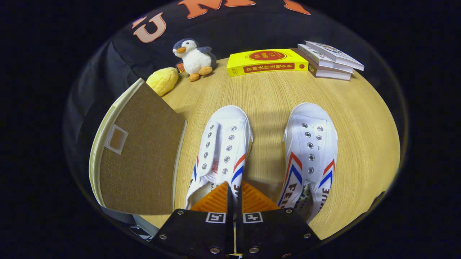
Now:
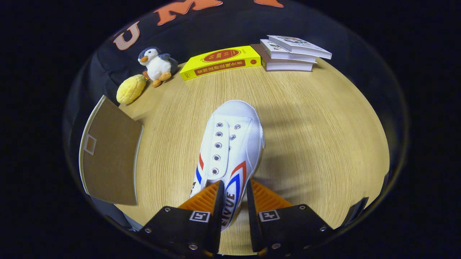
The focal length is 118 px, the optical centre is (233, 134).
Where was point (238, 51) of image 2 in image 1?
[283, 54]
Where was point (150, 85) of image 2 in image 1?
[183, 79]
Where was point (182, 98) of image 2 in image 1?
[236, 94]
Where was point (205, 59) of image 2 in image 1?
[251, 57]
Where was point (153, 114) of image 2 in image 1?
[199, 109]
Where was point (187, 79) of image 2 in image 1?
[233, 76]
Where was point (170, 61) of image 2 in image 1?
[210, 55]
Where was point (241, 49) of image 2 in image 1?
[284, 51]
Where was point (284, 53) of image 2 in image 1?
[329, 62]
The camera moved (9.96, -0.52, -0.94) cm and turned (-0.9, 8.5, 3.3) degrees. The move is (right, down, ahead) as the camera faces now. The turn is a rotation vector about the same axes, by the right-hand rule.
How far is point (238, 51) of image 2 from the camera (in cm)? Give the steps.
Same point in image 1: (283, 54)
Lens distortion: too large to triangulate
Estimated depth ≈ 32.4 cm
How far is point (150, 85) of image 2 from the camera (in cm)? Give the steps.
Same point in image 1: (183, 79)
Lens distortion: too large to triangulate
Estimated depth ≈ 41.3 cm
